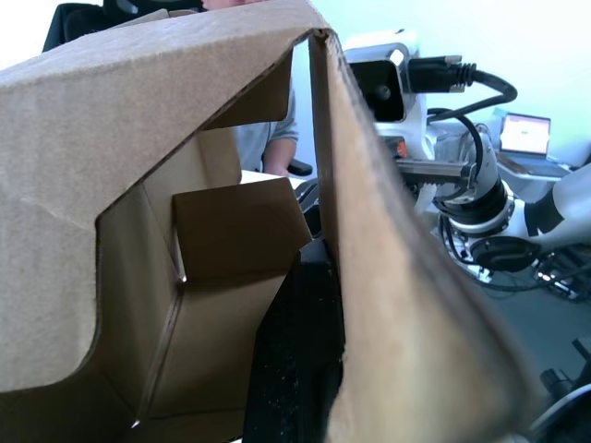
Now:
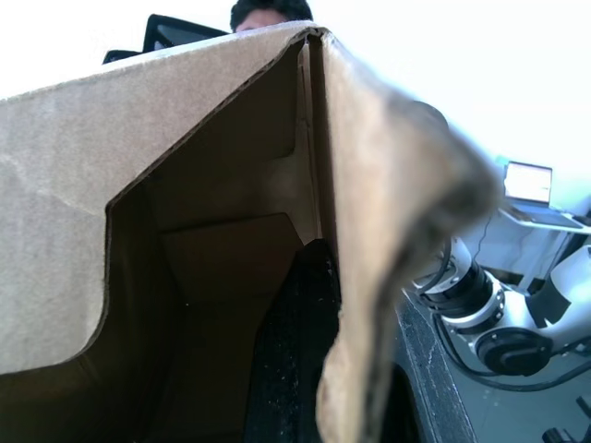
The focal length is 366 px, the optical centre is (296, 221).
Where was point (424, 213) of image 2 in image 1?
moved
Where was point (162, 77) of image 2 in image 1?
moved
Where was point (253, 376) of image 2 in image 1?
on the gripper
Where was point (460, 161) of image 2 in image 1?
on the gripper
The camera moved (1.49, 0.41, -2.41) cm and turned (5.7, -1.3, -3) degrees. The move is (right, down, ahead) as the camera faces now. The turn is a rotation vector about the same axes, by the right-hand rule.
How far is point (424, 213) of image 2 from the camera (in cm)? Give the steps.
Same point in image 1: it moved, so can't triangulate
Depth ~ 5.2 cm
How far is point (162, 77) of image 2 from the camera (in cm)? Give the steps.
Same point in image 1: it moved, so can't triangulate
Depth ~ 5.5 cm
